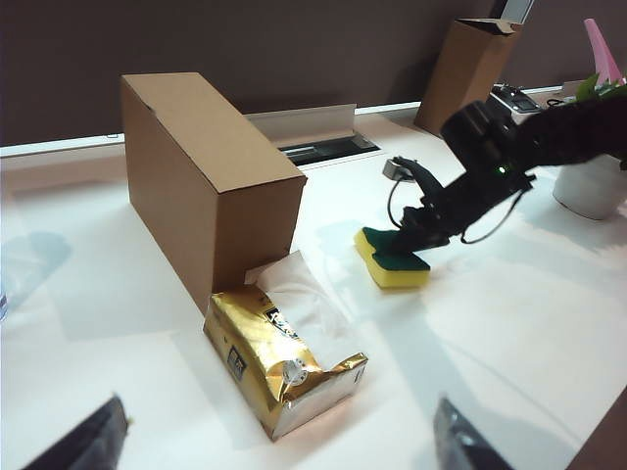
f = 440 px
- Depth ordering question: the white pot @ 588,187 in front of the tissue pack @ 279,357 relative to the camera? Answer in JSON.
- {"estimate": false}
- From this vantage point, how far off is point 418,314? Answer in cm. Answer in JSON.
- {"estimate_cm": 55.8}
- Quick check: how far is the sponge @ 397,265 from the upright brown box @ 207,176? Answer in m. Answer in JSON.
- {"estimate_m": 0.293}
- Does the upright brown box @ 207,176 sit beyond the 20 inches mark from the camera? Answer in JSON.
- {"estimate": false}
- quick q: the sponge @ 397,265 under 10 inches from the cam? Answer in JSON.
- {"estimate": false}
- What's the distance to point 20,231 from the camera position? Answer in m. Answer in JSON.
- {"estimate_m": 0.513}
